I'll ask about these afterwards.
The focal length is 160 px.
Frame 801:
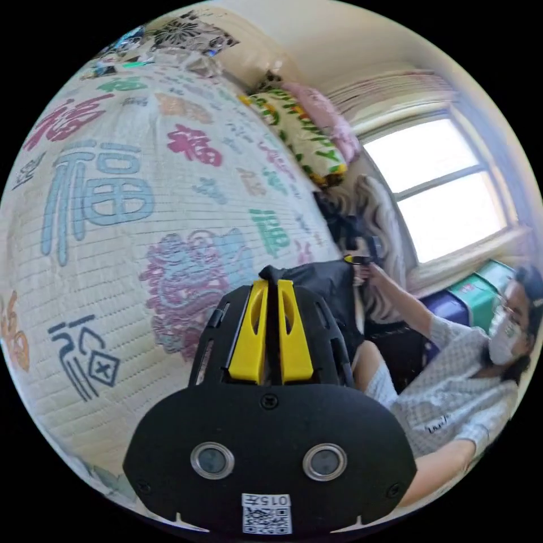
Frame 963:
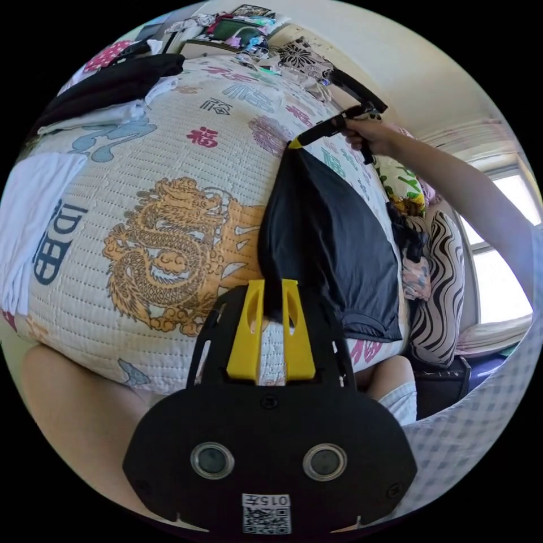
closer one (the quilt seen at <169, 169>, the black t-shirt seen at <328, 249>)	The quilt.
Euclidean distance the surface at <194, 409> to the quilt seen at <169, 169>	24.8 cm.
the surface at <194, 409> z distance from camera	4.1 cm.
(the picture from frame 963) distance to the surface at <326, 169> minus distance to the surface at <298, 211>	7.7 cm.
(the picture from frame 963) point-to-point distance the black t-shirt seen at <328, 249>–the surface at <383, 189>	120.3 cm.
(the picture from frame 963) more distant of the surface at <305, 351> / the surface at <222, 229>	The surface at <222, 229>.
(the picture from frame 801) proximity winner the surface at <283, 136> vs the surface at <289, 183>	The surface at <289, 183>.
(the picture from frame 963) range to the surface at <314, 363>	6.5 cm.
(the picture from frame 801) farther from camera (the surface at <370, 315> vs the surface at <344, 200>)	The surface at <344, 200>.
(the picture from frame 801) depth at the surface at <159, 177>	17.3 cm.
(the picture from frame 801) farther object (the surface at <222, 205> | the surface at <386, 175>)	The surface at <386, 175>.
